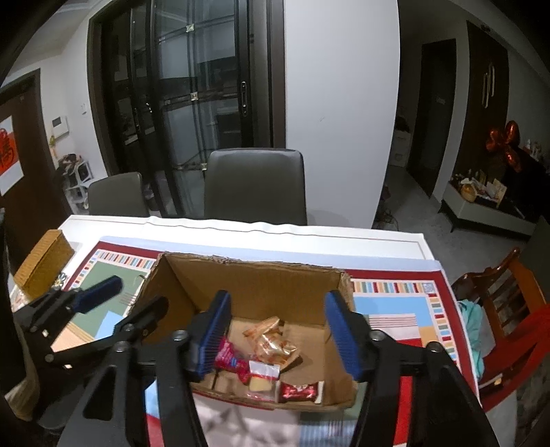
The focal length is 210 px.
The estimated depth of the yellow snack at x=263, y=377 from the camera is 9.5 inches.
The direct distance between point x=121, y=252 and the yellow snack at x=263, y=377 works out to 19.6 inches.
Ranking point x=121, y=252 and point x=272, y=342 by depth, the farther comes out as point x=121, y=252.
